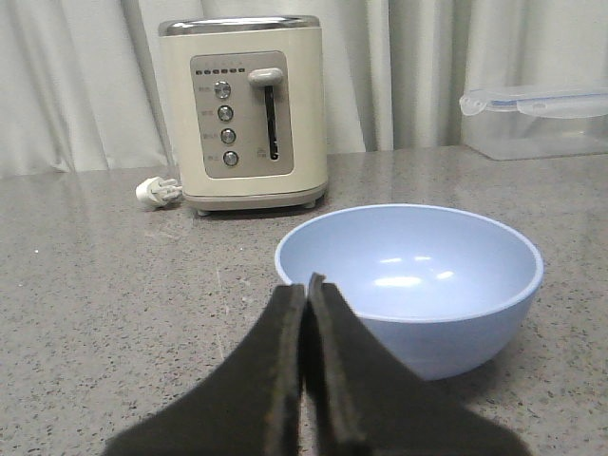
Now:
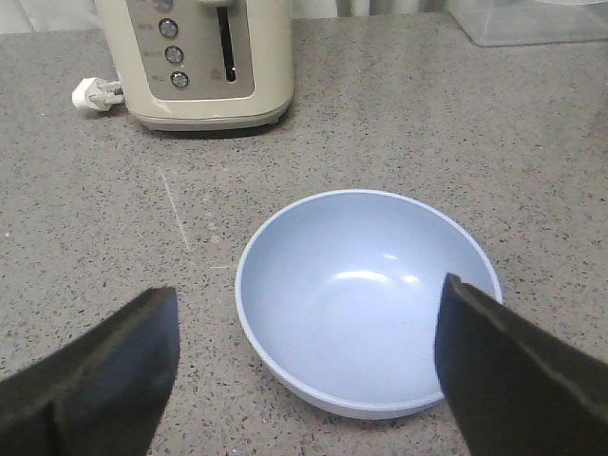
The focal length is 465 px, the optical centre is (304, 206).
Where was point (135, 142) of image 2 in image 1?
[186, 226]
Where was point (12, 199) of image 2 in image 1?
[70, 259]
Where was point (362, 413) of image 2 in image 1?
[405, 336]
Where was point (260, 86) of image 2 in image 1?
[299, 165]
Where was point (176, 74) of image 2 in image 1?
[228, 153]
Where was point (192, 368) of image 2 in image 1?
hidden
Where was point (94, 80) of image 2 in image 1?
[156, 179]
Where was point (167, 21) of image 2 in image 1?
[225, 107]
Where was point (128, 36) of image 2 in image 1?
[192, 122]
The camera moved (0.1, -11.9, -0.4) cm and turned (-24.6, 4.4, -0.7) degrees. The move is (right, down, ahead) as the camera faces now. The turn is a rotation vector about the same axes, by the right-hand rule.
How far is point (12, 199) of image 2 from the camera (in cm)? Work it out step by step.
Match in image 1: (70, 259)
Lens distortion: small
With the camera's turn undone = (70, 259) rotated by (24.6, -4.4, 0.7) degrees = (11, 48)
Parallax in y = 48 - 199 = -151 px
Pixels from centre = 48 - 206 = -158 px
Depth = (focal length · move down - pixels from centre · move ahead) / parallax = (465 · (-11.9) - (-158) · (-0.4)) / (-151) = (-5533.5 - 63.2) / (-151) = -5596.7 / (-151) = 37.1 cm
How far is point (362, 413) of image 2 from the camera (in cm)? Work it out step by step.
Match in image 1: (405, 336)
Lens distortion: small
With the camera's turn undone = (405, 336) rotated by (24.6, -4.4, 0.7) degrees = (365, 133)
Parallax in y = 133 - 413 = -280 px
Pixels from centre = 133 - 206 = -73 px
Depth = (focal length · move down - pixels from centre · move ahead) / parallax = (465 · (-11.9) - (-73) · (-0.4)) / (-280) = (-5533.5 - 29.2) / (-280) = -5562.7 / (-280) = 19.9 cm
